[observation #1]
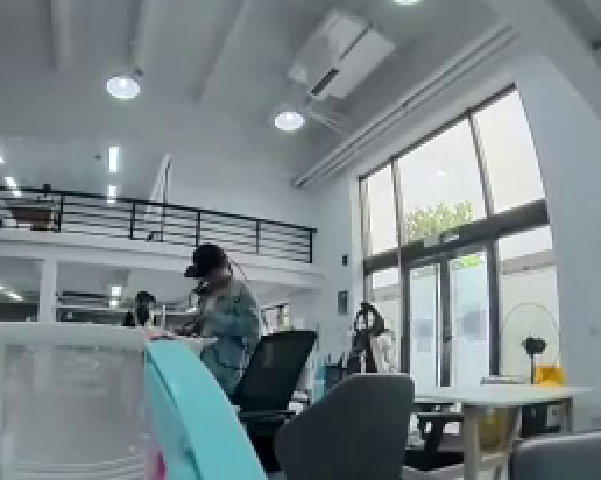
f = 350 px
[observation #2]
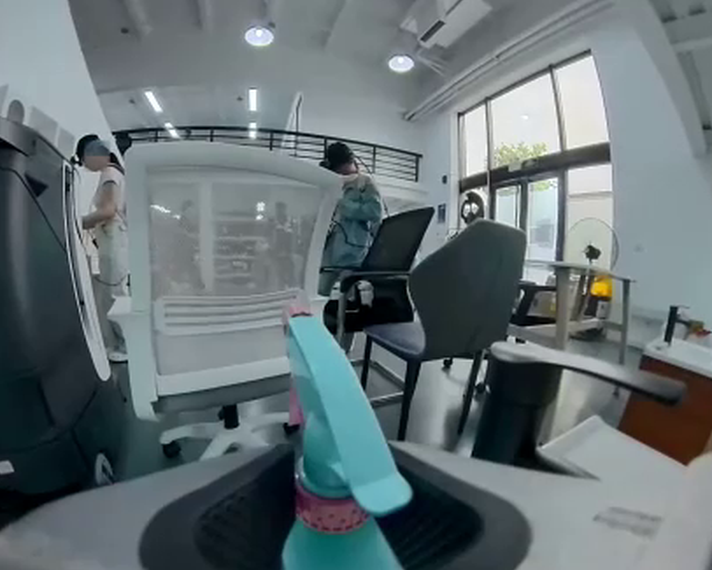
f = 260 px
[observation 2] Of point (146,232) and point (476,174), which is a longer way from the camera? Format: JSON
{"estimate": "point (476,174)"}
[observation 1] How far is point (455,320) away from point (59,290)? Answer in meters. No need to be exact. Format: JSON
{"estimate_m": 6.2}
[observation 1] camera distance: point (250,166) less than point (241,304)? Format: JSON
{"estimate": false}
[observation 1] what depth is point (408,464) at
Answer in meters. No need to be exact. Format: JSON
{"estimate_m": 1.3}
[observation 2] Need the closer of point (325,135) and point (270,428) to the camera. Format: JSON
{"estimate": "point (270,428)"}
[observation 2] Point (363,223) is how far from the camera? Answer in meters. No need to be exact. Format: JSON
{"estimate_m": 1.7}
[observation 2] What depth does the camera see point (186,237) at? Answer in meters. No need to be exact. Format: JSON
{"estimate_m": 0.4}
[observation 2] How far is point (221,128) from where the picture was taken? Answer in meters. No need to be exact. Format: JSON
{"estimate_m": 4.5}
